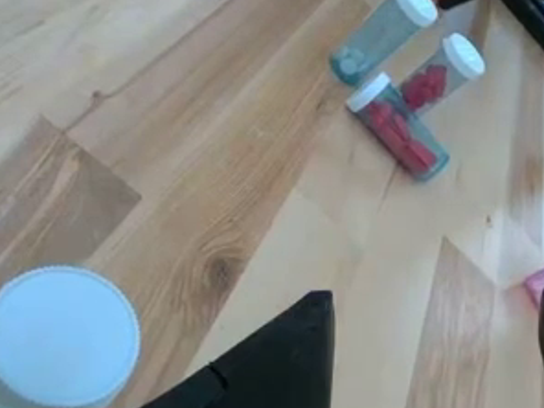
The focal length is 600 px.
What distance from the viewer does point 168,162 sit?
232 millimetres

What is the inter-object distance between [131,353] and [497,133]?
39.3 cm

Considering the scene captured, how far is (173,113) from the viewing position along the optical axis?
0.25m

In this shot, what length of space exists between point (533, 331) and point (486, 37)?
32.3cm

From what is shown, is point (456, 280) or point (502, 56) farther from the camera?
point (502, 56)

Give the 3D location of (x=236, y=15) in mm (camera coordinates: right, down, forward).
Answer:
(-16, -94, 307)

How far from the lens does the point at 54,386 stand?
106 millimetres

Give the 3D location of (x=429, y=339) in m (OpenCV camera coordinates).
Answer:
(0.073, 0.063, 0.269)

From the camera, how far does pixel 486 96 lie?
47.0cm

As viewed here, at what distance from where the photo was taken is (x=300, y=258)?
247mm

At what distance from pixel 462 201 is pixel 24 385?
0.978 ft

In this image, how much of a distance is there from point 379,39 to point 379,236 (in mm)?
109

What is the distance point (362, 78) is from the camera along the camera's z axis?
33.9cm

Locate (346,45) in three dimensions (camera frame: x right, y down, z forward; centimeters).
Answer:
(4.3, -9.0, 33.8)

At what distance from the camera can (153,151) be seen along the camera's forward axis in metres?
0.23

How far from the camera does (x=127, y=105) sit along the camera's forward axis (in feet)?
0.77

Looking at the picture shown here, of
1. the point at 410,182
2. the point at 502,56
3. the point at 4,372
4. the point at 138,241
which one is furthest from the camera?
the point at 502,56

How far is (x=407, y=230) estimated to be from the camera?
30.3cm

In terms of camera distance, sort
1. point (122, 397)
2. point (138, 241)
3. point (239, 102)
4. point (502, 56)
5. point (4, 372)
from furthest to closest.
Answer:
point (502, 56) > point (239, 102) > point (138, 241) > point (122, 397) > point (4, 372)

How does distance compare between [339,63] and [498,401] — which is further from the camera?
[339,63]

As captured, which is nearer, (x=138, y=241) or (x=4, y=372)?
(x=4, y=372)

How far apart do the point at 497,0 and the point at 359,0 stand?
0.31m

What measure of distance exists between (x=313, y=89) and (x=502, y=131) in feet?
0.70
